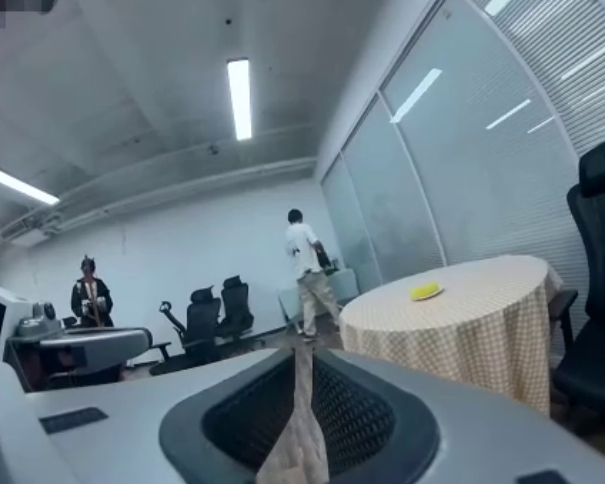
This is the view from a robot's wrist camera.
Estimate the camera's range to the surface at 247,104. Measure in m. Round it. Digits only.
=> 2.08
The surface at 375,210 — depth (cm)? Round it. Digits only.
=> 235
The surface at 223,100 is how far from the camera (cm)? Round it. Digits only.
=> 275
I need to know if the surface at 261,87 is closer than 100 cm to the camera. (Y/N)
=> N.
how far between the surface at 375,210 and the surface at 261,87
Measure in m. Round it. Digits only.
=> 2.39
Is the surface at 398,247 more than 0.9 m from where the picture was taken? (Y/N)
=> Y.
